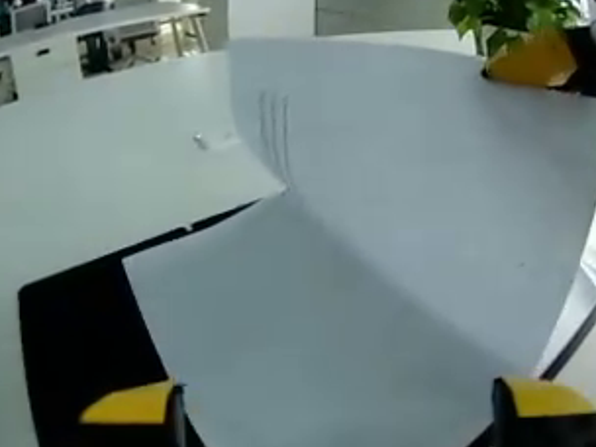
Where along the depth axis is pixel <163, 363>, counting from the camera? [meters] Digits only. 0.270
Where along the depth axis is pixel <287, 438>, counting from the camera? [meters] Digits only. 0.223
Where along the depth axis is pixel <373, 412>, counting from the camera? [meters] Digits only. 0.232
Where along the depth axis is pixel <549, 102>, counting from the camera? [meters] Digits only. 0.174
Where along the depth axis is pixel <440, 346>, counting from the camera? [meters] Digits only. 0.265
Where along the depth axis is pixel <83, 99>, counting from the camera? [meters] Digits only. 0.796
